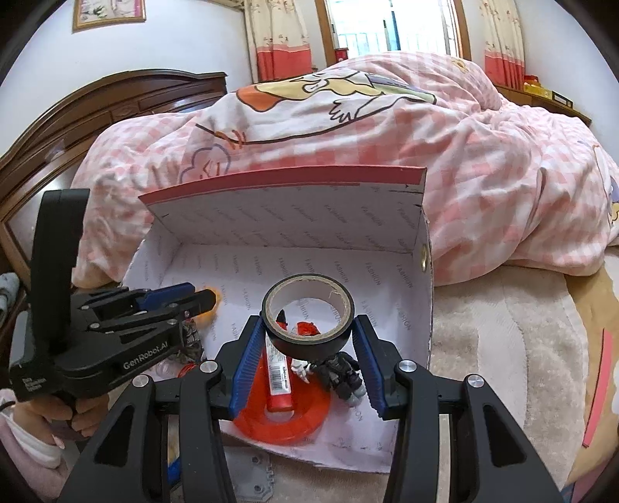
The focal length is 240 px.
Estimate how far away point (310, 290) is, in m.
0.14
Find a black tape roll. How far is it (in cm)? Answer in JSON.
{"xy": [310, 348], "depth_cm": 10.5}
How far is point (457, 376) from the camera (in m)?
0.14
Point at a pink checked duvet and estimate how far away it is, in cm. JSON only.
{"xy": [478, 151], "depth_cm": 15.2}
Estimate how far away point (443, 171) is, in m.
0.17
